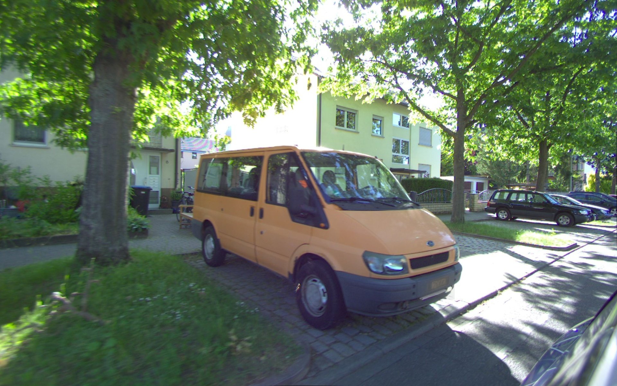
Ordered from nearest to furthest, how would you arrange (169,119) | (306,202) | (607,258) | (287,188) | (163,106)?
(306,202)
(287,188)
(169,119)
(163,106)
(607,258)

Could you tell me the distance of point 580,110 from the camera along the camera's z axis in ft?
51.4

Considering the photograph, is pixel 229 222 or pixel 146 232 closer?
pixel 229 222

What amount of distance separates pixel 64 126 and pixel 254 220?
3.95 metres

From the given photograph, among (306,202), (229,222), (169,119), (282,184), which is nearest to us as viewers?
(306,202)

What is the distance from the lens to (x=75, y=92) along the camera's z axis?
4.95 metres

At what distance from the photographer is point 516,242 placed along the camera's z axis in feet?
30.7

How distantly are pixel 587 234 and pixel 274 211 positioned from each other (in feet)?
43.7

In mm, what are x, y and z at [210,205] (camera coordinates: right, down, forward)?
(-1671, 281, 5707)

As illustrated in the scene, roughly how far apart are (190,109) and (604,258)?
979cm

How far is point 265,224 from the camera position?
4.27 m

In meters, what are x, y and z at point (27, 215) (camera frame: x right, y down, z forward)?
(-6.43, 0.59, 7.40)

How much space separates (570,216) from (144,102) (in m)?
17.5

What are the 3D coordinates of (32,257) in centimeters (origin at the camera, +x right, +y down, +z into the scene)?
(-460, 111, 539)

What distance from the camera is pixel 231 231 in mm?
5032

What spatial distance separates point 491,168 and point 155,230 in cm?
3287

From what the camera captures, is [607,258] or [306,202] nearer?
[306,202]

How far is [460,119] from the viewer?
1169 cm

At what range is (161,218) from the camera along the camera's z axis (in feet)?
35.5

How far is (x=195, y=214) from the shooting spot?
633cm

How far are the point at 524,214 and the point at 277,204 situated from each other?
16298 millimetres

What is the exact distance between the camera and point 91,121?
13.7 feet

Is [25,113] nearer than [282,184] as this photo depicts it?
No
